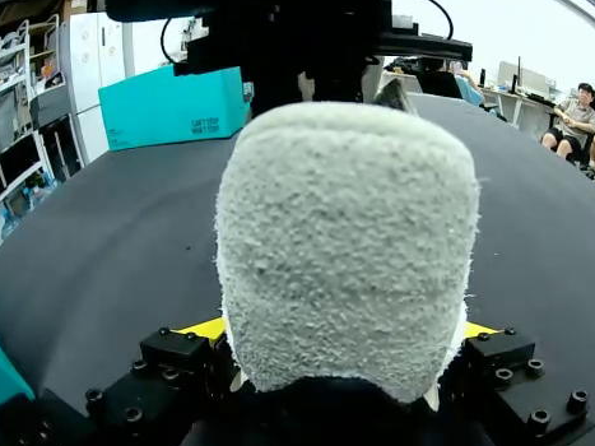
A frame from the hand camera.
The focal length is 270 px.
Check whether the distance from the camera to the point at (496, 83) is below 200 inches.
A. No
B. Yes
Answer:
B
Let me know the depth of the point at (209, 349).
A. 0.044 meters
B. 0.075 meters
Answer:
B
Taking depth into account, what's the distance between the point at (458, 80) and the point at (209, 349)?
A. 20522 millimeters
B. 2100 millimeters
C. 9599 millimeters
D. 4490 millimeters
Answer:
B
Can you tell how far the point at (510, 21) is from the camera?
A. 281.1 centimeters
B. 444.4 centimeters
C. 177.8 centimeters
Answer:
C
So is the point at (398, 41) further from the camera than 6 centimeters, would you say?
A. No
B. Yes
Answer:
B
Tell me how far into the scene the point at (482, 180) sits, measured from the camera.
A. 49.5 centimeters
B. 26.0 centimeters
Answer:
B
